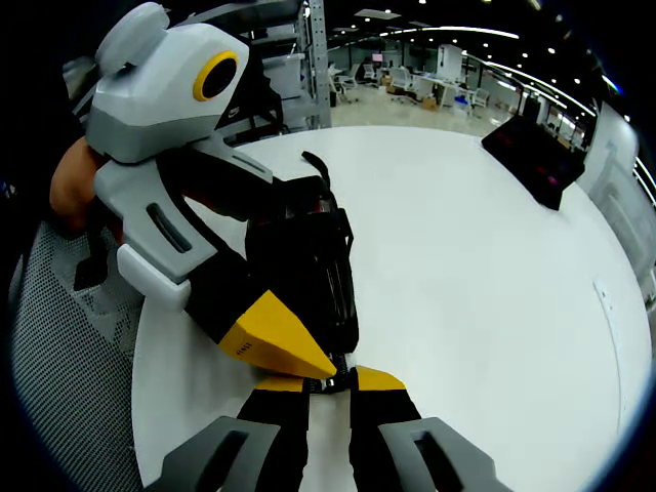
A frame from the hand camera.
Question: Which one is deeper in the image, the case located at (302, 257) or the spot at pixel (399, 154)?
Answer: The spot at pixel (399, 154)

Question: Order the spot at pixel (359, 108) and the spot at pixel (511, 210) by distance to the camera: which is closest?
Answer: The spot at pixel (511, 210)

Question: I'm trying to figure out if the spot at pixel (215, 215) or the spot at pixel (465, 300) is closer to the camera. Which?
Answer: The spot at pixel (465, 300)

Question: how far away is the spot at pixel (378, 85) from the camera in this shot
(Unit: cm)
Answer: Around 324.5cm

